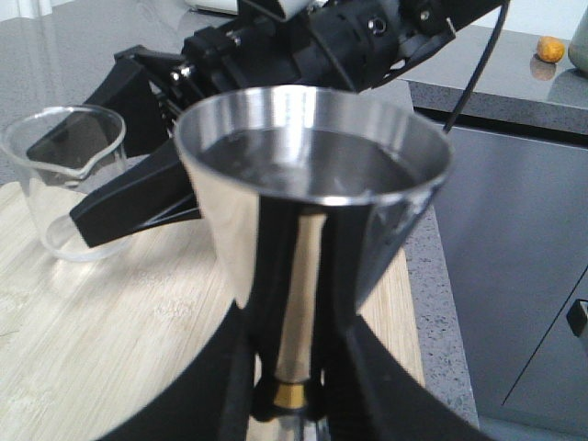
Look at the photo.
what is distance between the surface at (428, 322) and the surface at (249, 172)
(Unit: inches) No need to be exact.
9 inches or so.

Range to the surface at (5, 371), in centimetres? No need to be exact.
It's roughly 20 centimetres from the lens.

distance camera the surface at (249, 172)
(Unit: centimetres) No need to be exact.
The camera is 10 centimetres from the surface at (249, 172).

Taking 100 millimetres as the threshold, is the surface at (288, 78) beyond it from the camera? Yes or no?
Yes.

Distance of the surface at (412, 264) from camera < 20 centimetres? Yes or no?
No.

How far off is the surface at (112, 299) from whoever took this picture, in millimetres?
About 243 millimetres from the camera.

